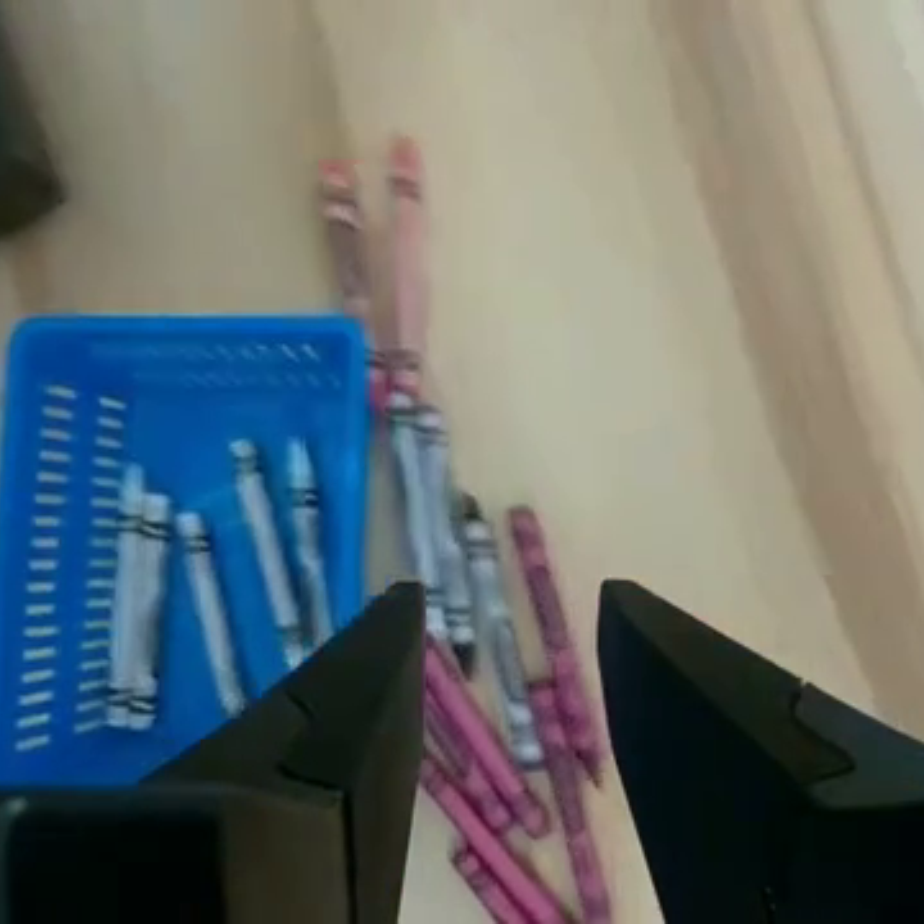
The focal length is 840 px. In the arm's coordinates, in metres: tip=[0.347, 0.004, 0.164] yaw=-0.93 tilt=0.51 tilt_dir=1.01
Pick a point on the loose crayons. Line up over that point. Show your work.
Loose crayons: at (473, 617)
Where the gripper would land: (573, 584)
Offset right in the picture: about -0.033 m
Offset up in the picture: about -0.012 m
Picture right, in the arm's axes = (cos(yaw), sin(yaw)) = (cos(-0.93), sin(-0.93)) = (0.598, -0.802)
Picture up, in the arm's axes = (-sin(yaw), cos(yaw)) = (0.802, 0.598)
Move = offset right * picture right + offset up * picture up = -0.033 * (0.598, -0.802) + (-0.012) * (0.802, 0.598) = (-0.029, 0.019) m
Target = tip + move = (0.347, 0.004) + (-0.029, 0.019) = (0.318, 0.023) m
Length of the move = sqrt((-0.029)^2 + 0.019^2) = 0.035 m
Lined up to begin with (within 0.02 m)? 0.035 >= 0.02, so no
